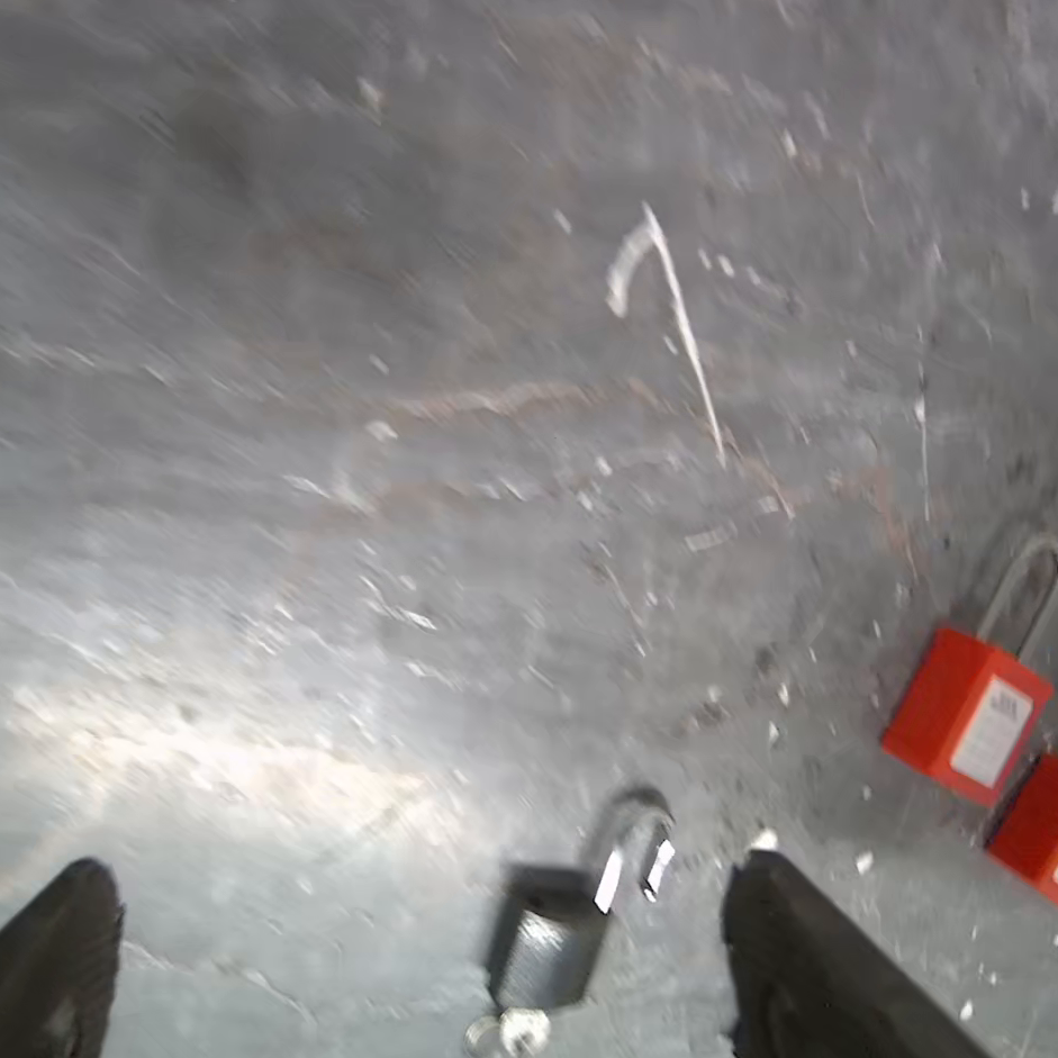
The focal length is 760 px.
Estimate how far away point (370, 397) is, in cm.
17.7
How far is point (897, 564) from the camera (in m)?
0.249
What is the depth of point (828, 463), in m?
0.230
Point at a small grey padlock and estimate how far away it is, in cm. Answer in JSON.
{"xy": [558, 907], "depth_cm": 21.9}
